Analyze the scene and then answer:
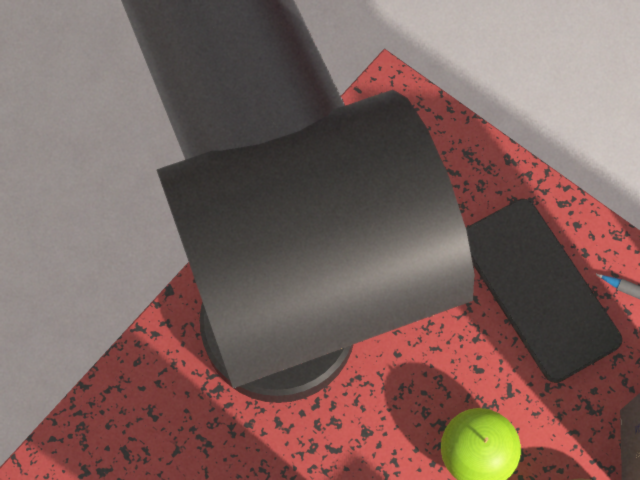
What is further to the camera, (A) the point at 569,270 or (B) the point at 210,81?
(A) the point at 569,270

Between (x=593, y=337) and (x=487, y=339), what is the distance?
0.088 m

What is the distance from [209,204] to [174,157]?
1.589 m

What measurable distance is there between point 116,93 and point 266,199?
5.477ft

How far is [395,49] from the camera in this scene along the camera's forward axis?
208.7 centimetres

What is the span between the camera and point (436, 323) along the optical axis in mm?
975

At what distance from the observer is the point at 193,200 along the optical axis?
449 mm

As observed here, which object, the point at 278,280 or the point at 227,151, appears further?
the point at 227,151

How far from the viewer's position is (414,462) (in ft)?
3.064

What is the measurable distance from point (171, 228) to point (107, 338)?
0.219m

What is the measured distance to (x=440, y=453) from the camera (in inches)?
36.86

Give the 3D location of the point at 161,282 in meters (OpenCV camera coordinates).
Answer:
(-0.268, 0.072, 1.934)

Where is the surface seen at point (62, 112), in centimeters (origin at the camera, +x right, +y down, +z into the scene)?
(-46.1, -22.8, 204.8)

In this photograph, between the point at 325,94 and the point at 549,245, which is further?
the point at 549,245

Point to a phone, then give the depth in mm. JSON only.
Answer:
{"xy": [541, 291], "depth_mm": 975}

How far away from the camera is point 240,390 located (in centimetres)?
94.0

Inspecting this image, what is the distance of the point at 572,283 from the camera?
3.207 feet

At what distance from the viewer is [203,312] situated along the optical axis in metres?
0.944
